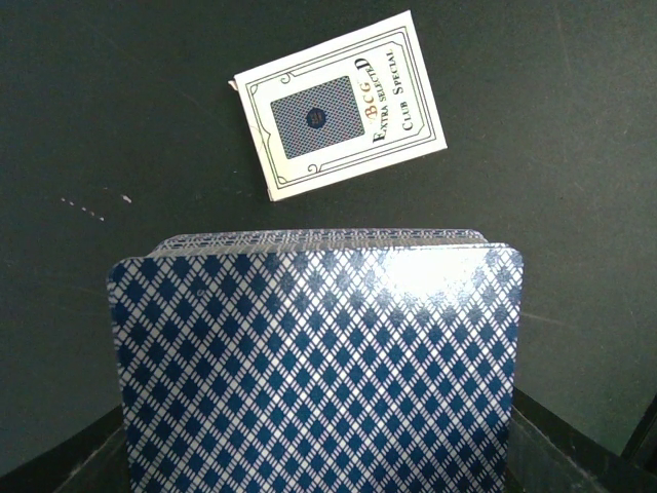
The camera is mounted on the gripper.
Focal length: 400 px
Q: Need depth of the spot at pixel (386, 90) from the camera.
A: Roughly 18.8 centimetres.
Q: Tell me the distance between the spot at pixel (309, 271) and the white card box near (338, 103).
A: Roughly 14.0 centimetres.
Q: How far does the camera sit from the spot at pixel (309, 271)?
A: Roughly 7.2 centimetres.
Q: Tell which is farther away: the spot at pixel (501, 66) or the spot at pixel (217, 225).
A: The spot at pixel (217, 225).
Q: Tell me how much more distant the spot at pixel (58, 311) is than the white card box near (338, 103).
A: Roughly 5.9 centimetres.
